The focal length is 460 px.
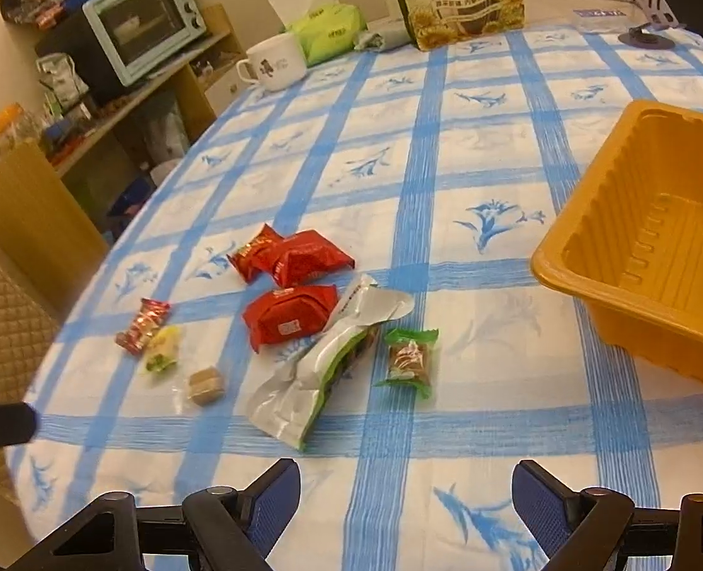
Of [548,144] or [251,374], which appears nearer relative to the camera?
[251,374]

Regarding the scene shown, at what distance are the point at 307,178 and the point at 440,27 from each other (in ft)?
1.280

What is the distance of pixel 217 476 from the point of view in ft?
0.842

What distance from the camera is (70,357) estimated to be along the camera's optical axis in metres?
0.414

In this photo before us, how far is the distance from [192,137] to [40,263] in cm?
61.8

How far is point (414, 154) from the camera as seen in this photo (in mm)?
439

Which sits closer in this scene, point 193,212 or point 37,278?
point 193,212

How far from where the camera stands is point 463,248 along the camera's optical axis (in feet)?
1.060

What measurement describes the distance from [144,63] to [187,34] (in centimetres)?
24.4

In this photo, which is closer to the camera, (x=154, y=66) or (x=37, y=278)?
(x=37, y=278)

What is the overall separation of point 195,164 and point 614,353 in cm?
58.4

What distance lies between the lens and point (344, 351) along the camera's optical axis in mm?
264

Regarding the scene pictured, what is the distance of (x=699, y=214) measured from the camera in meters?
0.273

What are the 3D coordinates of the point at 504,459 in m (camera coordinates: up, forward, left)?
(-0.083, 0.208, -0.073)

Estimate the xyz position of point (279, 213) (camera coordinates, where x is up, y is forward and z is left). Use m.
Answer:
(0.068, 0.439, 0.068)

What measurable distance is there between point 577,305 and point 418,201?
16.4cm

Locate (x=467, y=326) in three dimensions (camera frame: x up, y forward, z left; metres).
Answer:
(-0.024, 0.274, -0.068)

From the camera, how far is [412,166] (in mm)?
424

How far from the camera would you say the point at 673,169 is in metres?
0.285

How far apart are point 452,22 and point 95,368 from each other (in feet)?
2.198

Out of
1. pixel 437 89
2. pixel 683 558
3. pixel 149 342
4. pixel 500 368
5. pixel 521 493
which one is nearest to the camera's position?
pixel 683 558

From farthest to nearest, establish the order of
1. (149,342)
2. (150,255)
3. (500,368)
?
1. (150,255)
2. (149,342)
3. (500,368)

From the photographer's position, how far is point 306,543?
0.690 ft
